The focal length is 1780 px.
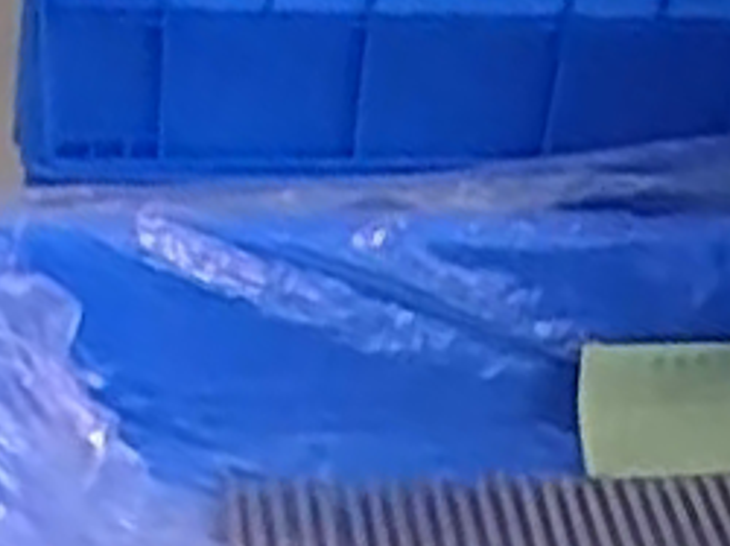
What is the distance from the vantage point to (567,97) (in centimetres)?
83.1

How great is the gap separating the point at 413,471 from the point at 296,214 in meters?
0.13

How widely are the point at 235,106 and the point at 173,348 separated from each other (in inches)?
4.52

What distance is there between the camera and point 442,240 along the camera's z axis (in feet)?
2.63

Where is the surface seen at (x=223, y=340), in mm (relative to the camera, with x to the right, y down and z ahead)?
(-64, 30, 804)

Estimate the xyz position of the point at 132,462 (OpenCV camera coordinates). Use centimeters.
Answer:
(-10.2, 8.4, 79.0)

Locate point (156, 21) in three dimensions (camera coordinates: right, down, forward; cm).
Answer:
(-9.4, -11.3, 80.6)

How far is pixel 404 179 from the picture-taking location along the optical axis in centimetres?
82.7

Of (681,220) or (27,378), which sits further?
(681,220)

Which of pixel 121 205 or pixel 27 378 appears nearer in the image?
pixel 27 378

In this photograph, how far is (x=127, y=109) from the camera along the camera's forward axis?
836 millimetres

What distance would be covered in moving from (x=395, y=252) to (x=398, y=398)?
7.6cm

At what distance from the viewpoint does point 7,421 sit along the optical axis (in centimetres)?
69.1

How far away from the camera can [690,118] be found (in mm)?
846

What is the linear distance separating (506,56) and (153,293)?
0.19 metres

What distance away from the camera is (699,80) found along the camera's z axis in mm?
834

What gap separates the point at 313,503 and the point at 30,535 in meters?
0.18

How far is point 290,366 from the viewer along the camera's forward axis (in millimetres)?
819

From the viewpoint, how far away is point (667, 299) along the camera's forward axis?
33.01 inches

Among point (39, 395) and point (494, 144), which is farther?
point (494, 144)

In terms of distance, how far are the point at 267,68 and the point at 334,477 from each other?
187mm
